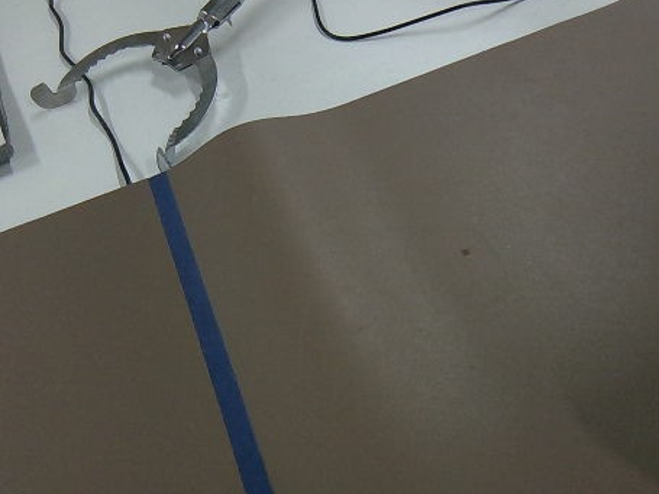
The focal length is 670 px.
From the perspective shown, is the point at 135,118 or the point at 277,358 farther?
the point at 135,118

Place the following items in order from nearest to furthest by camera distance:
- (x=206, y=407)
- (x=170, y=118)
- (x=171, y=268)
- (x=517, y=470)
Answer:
(x=517, y=470) < (x=206, y=407) < (x=171, y=268) < (x=170, y=118)

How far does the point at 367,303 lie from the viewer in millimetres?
297

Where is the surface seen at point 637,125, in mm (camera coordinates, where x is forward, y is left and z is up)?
(332, -154, 61)

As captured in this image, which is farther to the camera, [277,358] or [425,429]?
[277,358]

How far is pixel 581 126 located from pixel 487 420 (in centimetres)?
16.5

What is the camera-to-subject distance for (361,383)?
27.5 centimetres

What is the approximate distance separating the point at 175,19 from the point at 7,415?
0.423m

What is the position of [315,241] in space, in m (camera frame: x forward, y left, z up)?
(0.321, 0.007, 0.003)

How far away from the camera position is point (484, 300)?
0.289 meters

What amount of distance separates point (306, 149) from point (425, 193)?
2.71 inches

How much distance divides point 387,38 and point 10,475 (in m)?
0.427

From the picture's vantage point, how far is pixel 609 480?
0.237 meters

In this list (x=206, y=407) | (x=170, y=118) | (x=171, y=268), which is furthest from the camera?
(x=170, y=118)

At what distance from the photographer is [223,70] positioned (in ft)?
1.860

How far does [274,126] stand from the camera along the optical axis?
366mm

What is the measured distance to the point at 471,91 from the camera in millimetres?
362

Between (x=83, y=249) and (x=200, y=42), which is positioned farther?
(x=200, y=42)

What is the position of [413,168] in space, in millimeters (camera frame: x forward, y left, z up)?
(337, -42, 39)

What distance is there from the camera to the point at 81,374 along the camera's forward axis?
0.980 feet

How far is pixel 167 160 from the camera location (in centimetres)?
50.5

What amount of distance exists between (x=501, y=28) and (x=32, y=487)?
468 millimetres

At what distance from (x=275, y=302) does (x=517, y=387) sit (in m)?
0.112
